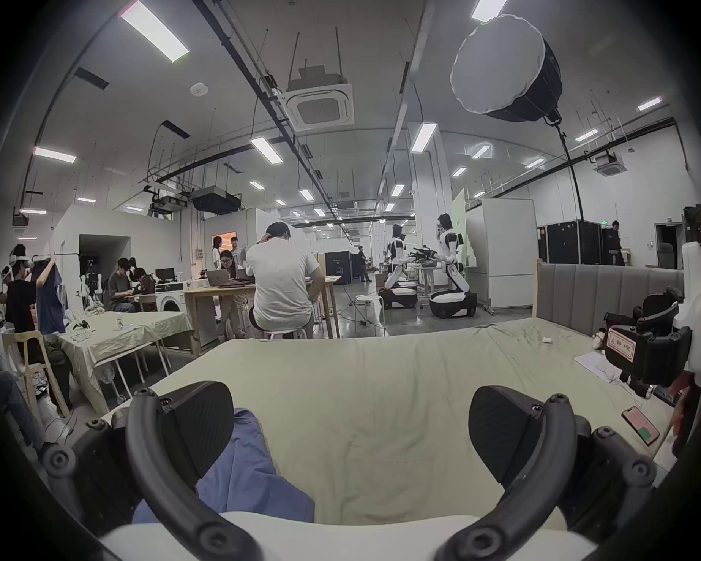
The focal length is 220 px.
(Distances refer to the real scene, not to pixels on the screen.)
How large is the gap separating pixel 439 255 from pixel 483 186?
670.2cm

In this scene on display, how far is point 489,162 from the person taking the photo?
239.94 inches

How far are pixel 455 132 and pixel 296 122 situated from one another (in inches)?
211.93

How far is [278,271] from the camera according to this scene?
1429 millimetres

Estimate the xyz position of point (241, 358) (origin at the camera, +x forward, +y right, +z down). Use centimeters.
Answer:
(92.2, -52.9, 37.9)

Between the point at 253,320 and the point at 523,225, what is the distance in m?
3.812

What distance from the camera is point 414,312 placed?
11.625ft

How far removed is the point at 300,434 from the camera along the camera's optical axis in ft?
1.446

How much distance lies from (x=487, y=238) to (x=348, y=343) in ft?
9.445

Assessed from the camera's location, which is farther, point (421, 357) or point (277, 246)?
point (277, 246)

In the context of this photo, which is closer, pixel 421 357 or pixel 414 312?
pixel 421 357

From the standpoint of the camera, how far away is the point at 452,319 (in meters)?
2.848

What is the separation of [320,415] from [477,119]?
7.349m

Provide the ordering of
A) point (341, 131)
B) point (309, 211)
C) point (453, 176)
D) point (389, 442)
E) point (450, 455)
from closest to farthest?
1. point (450, 455)
2. point (389, 442)
3. point (341, 131)
4. point (453, 176)
5. point (309, 211)

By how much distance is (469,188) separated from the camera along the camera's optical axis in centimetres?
706.6

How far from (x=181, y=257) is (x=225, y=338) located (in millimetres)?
5507

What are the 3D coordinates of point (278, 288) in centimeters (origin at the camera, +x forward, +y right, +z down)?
(142.5, -48.9, 5.5)

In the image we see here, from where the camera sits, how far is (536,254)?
2.618 metres

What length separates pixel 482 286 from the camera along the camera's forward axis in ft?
10.238

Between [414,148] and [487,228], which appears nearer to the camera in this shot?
[487,228]

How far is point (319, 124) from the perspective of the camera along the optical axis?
9.651 ft

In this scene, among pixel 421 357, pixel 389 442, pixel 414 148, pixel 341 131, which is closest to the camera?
pixel 389 442

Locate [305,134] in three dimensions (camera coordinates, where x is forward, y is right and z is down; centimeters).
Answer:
(561.4, -140.6, -450.9)
